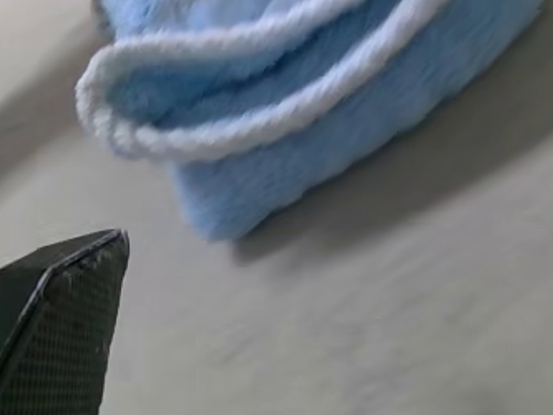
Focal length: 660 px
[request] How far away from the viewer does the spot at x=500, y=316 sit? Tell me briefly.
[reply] Maybe 132 mm.
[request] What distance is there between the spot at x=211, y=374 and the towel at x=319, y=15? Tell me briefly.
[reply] 94 mm
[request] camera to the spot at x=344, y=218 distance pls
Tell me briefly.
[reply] Estimated at 169 mm.
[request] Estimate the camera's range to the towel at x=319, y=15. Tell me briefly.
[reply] About 164 mm.
